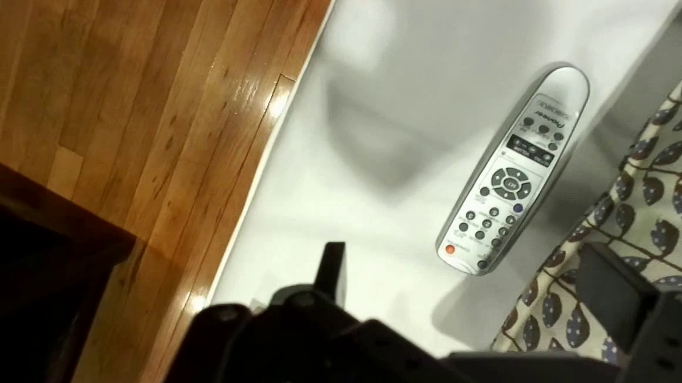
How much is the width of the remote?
5.5 cm.
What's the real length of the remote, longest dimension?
16.5 cm.
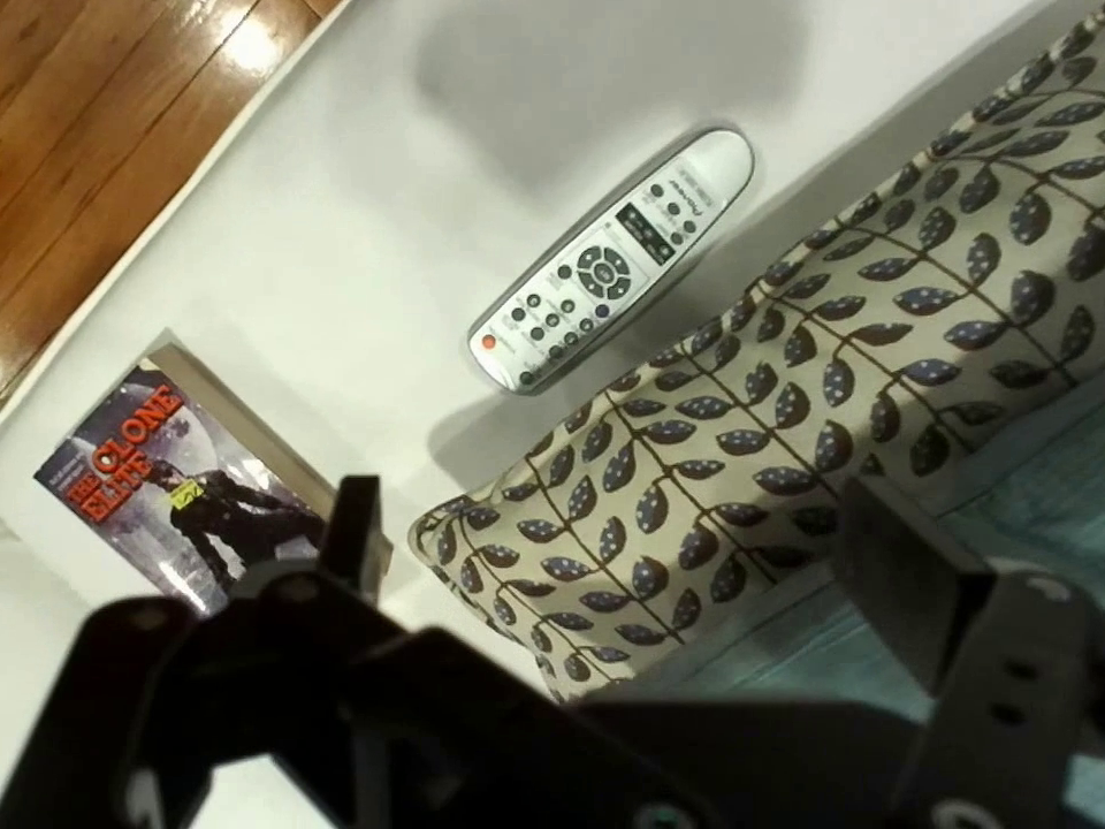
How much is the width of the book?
12.1 cm.
